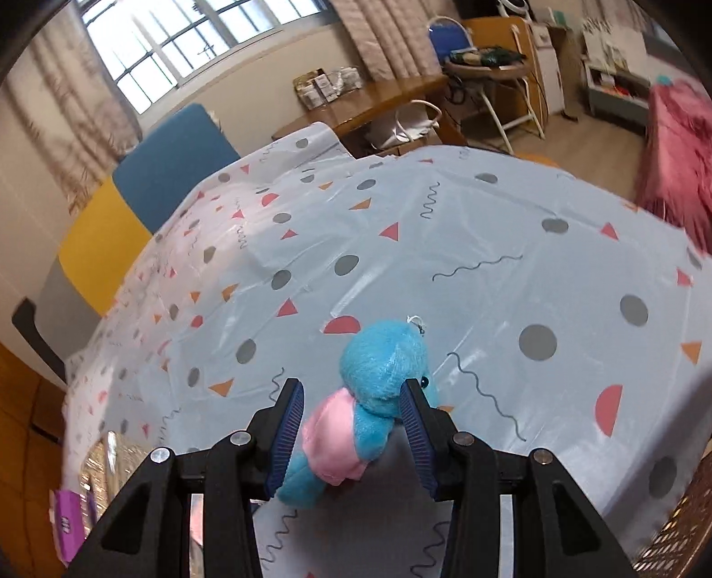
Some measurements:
the spot at pixel 354,273 range from camera: 30.1 cm
the spot at pixel 564,232 range from camera: 21.8 cm
the spot at pixel 505,242 range from camera: 24.1 cm
the spot at pixel 212,424 range from camera: 24.8 cm
the spot at pixel 379,166 range from camera: 44.2 cm
the spot at pixel 415,475 range from camera: 15.3 cm
depth of the spot at pixel 341,436: 15.3 cm
distance from the spot at pixel 505,242 to the spot at pixel 415,475: 22.0 cm
